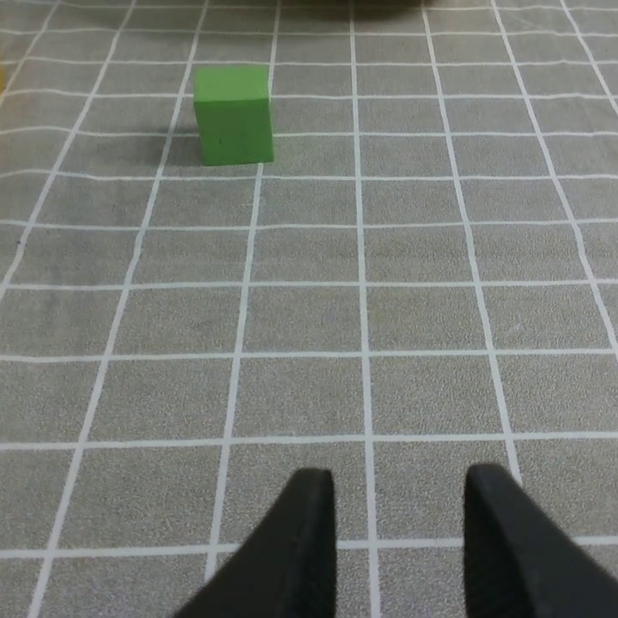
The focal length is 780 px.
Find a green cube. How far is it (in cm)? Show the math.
Location: (233, 114)
Opposite edges: (229, 66), (236, 164)
Size in the image = √((236 − 229)² + (164 − 66)²) = 98 px
Actual size ≈ 4.8 cm
Depth = focal length × actual size ÷ size in the image = 780 × 4.8 ÷ 98 = 38.2 cm
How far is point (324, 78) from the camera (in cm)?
46.2
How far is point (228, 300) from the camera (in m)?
0.314
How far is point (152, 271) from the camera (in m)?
0.327
